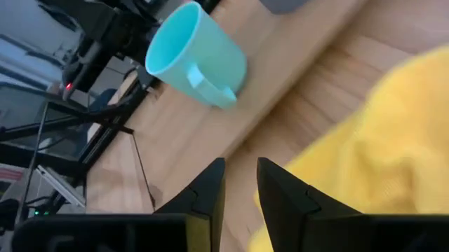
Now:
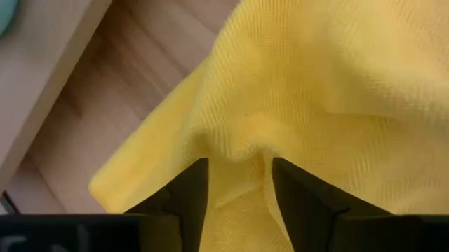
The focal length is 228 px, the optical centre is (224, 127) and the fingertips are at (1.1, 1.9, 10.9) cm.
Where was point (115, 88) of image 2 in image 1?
[279, 133]
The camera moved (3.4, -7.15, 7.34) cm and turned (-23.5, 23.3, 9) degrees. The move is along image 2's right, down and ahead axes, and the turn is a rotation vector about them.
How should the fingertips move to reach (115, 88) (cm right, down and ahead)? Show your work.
In image 1: (279, 133)
Lens distortion: small
With the camera's turn undone = (279, 133) rotated by (23.5, -23.3, -9) degrees = (177, 33)
Disparity in x = 177 - 115 = 62 px
Pixels from centre = 177 - 224 = -47 px
Depth = (focal length * move right - pixels from centre * move ahead) / disparity = (228 * 3.4 - (-47) * 7.34) / 62 = (775.2 - (-344.98)) / 62 = 1120.18 / 62 = 18.1 cm
Right of the camera = (x - centre x) * depth / focal length = (115 - 224) * 18.1 / 228 = -8.7 cm
Down from the camera = (y - centre y) * depth / focal length = (88 - 127) * 18.1 / 228 = -3.1 cm
Offset = (right, down, depth) - fingertips = (-8.7, -3.1, 18.1) - (1.1, 1.9, 10.9) = (-9.8, -5.0, 7.2) cm
Between the fingers? no
